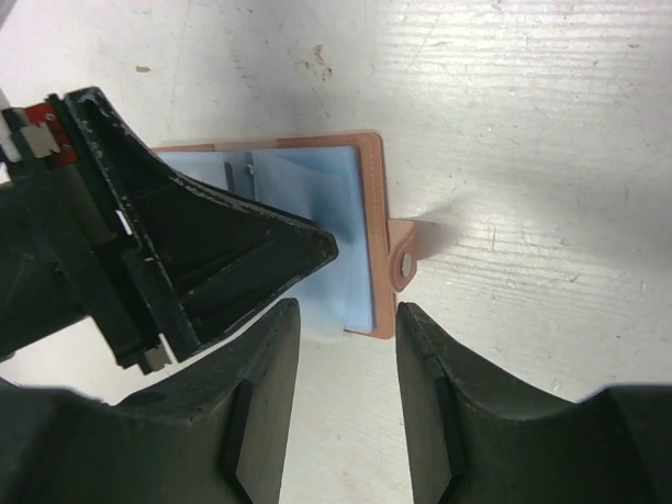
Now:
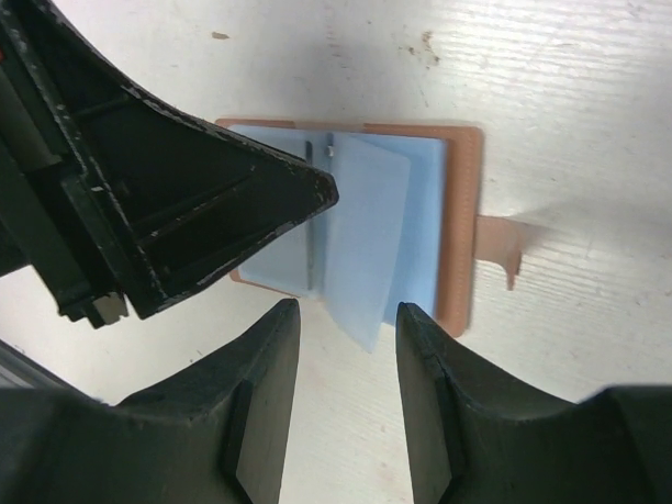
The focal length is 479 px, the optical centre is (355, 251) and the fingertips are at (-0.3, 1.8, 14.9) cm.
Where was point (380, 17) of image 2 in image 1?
[275, 35]
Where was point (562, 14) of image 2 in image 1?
[432, 14]
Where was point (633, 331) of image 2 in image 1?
[546, 320]
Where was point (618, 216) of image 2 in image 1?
[515, 207]
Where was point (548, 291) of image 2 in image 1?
[463, 287]
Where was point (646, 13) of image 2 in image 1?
[507, 5]
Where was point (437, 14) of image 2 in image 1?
[324, 27]
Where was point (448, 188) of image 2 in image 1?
[362, 196]
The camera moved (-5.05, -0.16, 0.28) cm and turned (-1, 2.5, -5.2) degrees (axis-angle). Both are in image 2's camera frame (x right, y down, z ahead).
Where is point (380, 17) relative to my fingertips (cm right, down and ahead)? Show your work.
Same point in image 1: (275, 35)
Lens distortion: small
Corrected for the turn = (275, 35) rotated by (1, -2.5, 5.2) degrees = (273, 16)
Shift in x = 273 - 380 = -107 px
Pixels from centre = 273 - 355 = -82 px
Depth = (focal length · move right - pixels from centre · move ahead) / shift = (479 · (-5.05) - (-82) · 0.28) / (-107) = (-2418.95 - (-22.96)) / (-107) = -2395.99 / (-107) = 22.4 cm
Right of the camera ≈ 1.2 cm
Down from the camera ≈ -11.1 cm
Offset = (right, down, depth) - fingertips = (1.2, -11.1, 22.4) - (-0.3, 1.8, 14.9) = (1.5, -12.9, 7.5) cm
Between the fingers? no
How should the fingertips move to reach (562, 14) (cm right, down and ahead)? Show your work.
Same point in image 1: (432, 14)
Lens distortion: small
Corrected for the turn = (432, 14) rotated by (1, -2.5, 5.2) degrees = (433, 12)
Shift in x = 433 - 562 = -129 px
Pixels from centre = 433 - 355 = 78 px
Depth = (focal length · move right - pixels from centre · move ahead) / shift = (479 · (-5.05) - 78 · 0.28) / (-129) = (-2418.95 - 21.84) / (-129) = -2440.79 / (-129) = 18.9 cm
Right of the camera ≈ 8.3 cm
Down from the camera ≈ -9.5 cm
Offset = (right, down, depth) - fingertips = (8.3, -9.5, 18.9) - (-0.3, 1.8, 14.9) = (8.6, -11.3, 4.0) cm
Between the fingers? no
